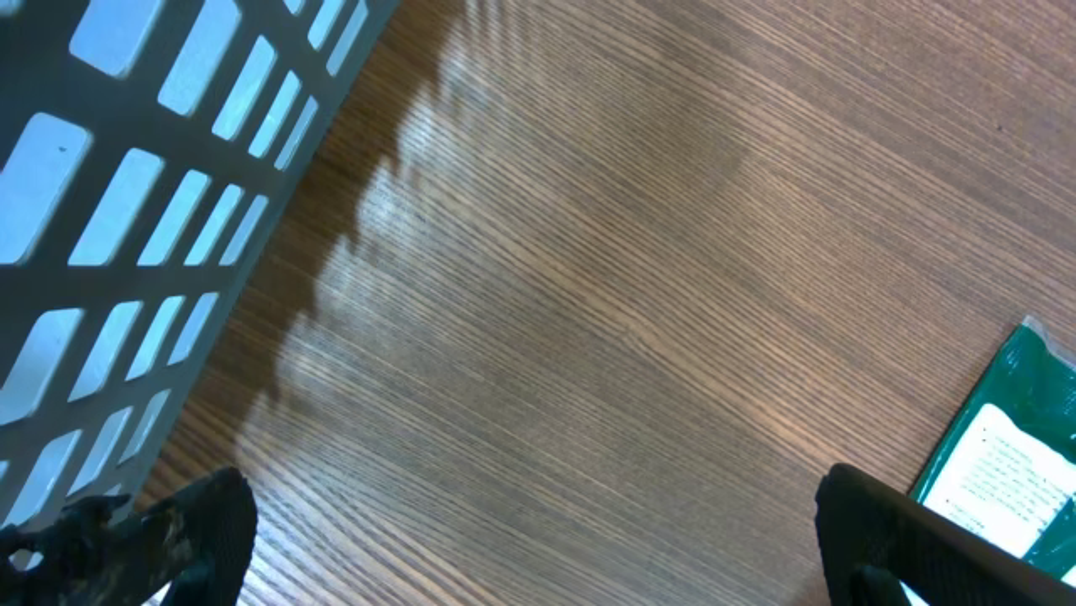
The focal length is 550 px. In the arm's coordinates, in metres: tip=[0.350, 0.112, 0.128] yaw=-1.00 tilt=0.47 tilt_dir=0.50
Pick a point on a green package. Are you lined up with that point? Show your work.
Green package: at (996, 482)
Where the gripper would land: (527, 386)
Error right in the picture ~ 0.204 m
Error up in the picture ~ -0.041 m
Picture right, in the arm's axes = (cos(yaw), sin(yaw)) = (cos(-1.00), sin(-1.00)) = (0.540, -0.841)
Picture up, in the arm's axes = (-sin(yaw), cos(yaw)) = (0.841, 0.540)
Move = error right * picture right + error up * picture up = 0.204 * (0.540, -0.841) + (-0.041) * (0.841, 0.540) = (0.076, -0.194) m
Goal = tip + move = (0.350, 0.112) + (0.076, -0.194) = (0.426, -0.082) m
Distance to move = sqrt(0.076**2 + (-0.194)**2) = 0.208 m
Lined up (within 0.02 m)? 0.208 >= 0.02, so no
